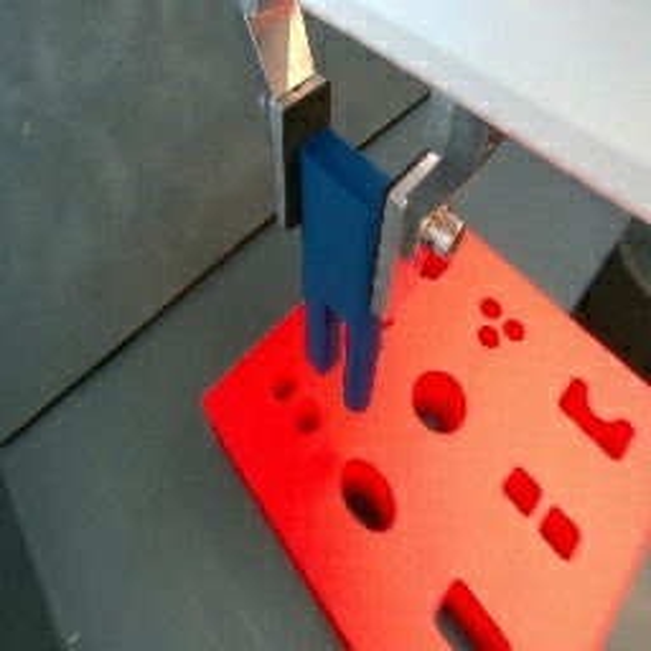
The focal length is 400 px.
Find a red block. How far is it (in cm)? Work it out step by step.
Location: (397, 514)
Opposite edges: (301, 568), (626, 369)
Span in the image = sqrt((626 - 301)**2 + (568 - 369)**2) = 381 px
Real span ~ 24.0 cm
Distance from the camera = focal length * real span / span in the image = 400 * 24.0 / 381 = 25.2 cm
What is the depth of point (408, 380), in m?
0.27
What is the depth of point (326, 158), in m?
0.13
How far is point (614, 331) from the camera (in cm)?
32.0
